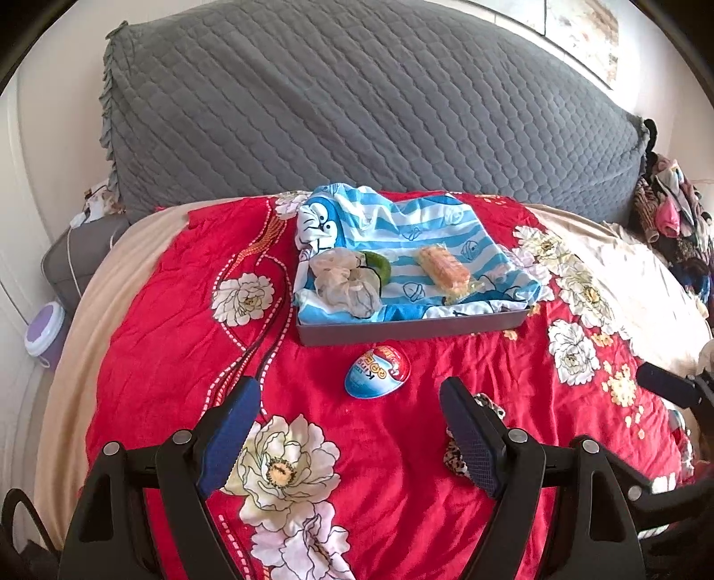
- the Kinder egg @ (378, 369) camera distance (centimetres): 26.0
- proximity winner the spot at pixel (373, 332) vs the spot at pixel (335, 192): spot at pixel (373, 332)
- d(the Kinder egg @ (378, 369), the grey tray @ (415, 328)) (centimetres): 7.8
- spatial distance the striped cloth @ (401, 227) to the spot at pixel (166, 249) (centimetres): 42.1
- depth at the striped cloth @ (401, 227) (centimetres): 43.5
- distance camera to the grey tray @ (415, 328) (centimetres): 31.1
